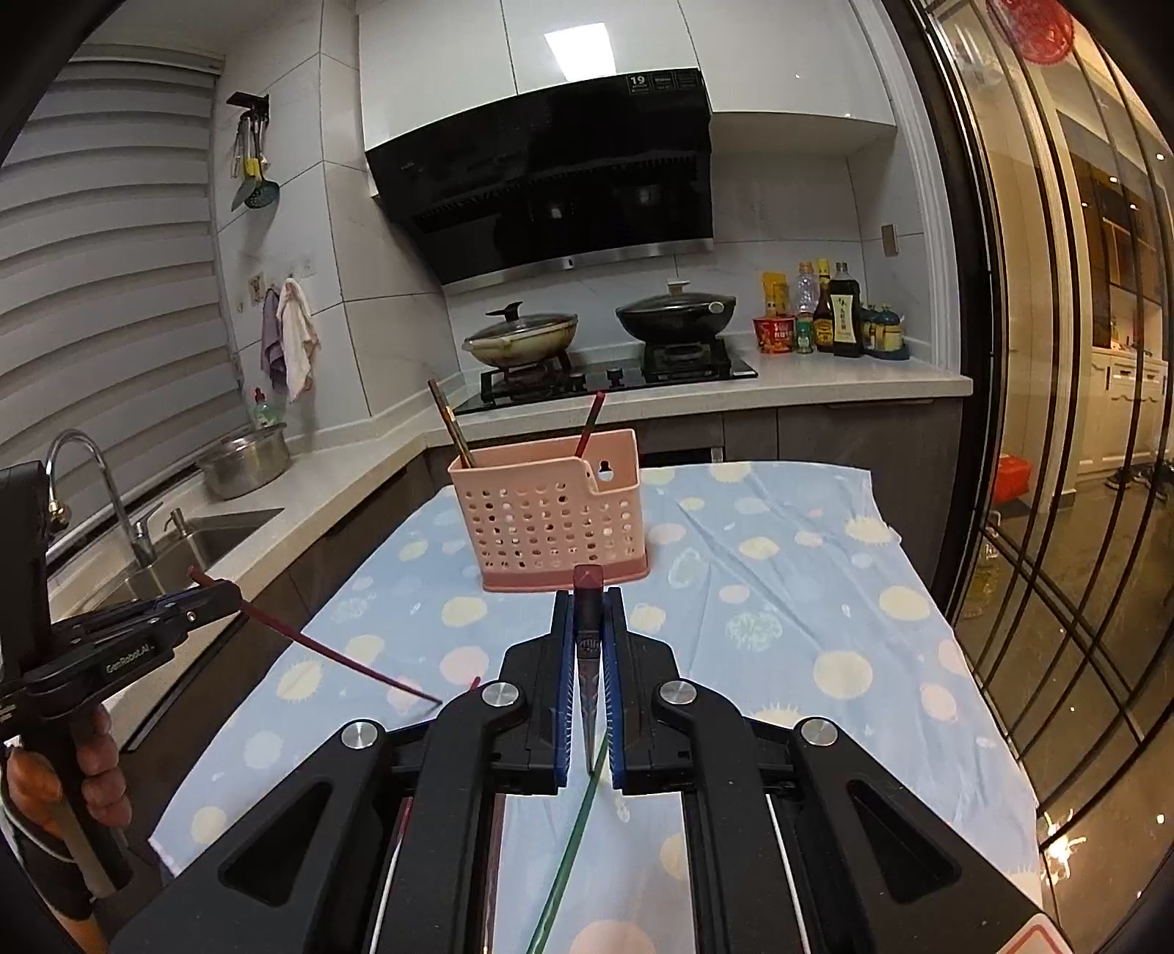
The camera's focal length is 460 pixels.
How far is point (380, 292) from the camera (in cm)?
105.7
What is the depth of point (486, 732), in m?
0.064
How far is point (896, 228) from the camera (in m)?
0.910
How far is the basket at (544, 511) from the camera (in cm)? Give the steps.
Physical size ≈ 18.0 cm
Opposite edges: (466, 526), (640, 503)
Size in the image = sqrt((640 - 466)^2 + (526 - 503)^2) = 176 px
Depth = focal length * physical size / size in the image = 460 * 18.0 / 176 = 47.0 cm
